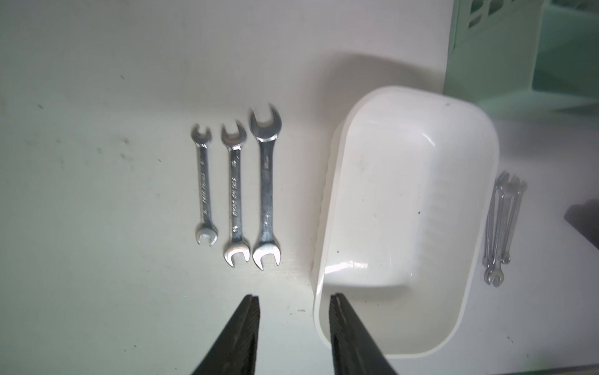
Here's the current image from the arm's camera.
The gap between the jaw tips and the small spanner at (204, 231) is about 18 centimeters.
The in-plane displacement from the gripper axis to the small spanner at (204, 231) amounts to 10 centimeters left and 6 centimeters down.
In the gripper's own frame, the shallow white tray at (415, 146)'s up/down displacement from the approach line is 1 centimeter up.
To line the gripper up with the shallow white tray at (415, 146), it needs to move 15 centimeters right.
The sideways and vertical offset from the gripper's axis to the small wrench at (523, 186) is 31 centimeters right and 4 centimeters down.
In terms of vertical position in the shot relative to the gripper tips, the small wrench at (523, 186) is further up.
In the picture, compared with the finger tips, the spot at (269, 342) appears lower.
